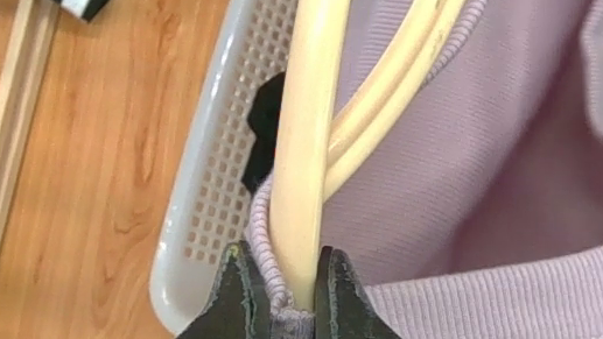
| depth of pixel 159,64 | 649 millimeters. |
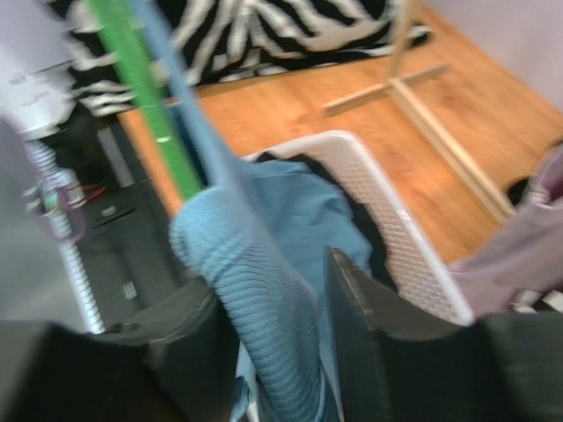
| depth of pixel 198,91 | 739 millimeters. |
